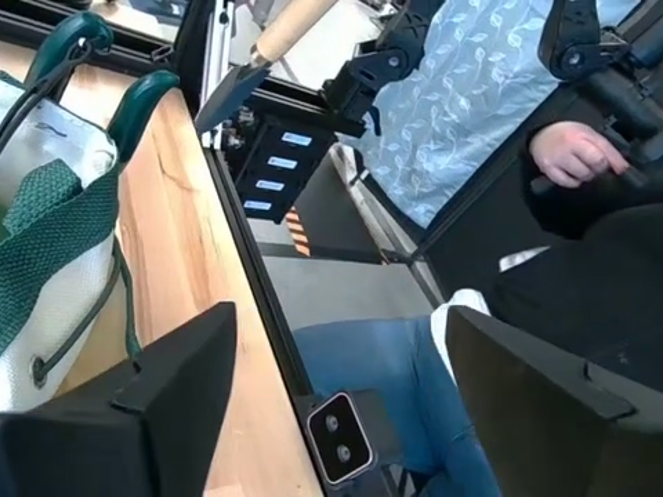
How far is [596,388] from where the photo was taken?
69mm

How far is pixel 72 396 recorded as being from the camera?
59mm

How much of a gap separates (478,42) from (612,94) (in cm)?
159.0

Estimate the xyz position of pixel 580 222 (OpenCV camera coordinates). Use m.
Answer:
(0.358, -0.037, 0.668)

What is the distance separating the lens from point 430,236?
2.152 metres

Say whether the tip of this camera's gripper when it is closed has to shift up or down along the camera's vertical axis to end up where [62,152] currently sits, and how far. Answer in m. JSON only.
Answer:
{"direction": "up", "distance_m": 0.056}

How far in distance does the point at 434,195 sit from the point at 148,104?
80.81 inches

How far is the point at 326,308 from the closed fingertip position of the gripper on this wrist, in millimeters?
1539

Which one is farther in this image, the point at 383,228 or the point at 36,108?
the point at 383,228

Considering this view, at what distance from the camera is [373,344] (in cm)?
66.3

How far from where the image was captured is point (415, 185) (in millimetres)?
2205

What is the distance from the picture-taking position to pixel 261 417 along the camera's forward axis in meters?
0.284

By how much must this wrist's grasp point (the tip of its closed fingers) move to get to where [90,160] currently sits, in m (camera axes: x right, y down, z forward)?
(-0.088, -0.051, 0.043)

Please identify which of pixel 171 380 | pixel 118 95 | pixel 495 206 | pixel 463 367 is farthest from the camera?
pixel 495 206

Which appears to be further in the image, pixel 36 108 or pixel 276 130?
pixel 276 130

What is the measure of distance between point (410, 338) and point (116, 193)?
58.9 cm

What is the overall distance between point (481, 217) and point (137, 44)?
1.712m

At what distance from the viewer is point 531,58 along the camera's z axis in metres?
1.777

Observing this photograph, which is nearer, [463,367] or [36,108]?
[463,367]

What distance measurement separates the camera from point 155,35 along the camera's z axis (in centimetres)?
51.7

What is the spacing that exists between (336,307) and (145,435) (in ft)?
5.330

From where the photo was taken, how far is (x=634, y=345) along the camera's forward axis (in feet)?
1.654

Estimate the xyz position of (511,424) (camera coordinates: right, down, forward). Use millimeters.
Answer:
(33, 32, 83)

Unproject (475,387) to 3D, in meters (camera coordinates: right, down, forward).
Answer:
(0.030, 0.029, 0.094)

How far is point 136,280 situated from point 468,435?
0.414m

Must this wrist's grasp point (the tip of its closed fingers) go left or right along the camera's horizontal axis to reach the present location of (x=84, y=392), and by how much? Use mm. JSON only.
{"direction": "left", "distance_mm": 38}

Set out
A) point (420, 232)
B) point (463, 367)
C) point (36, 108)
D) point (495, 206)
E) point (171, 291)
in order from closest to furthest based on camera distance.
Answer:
1. point (463, 367)
2. point (36, 108)
3. point (171, 291)
4. point (495, 206)
5. point (420, 232)
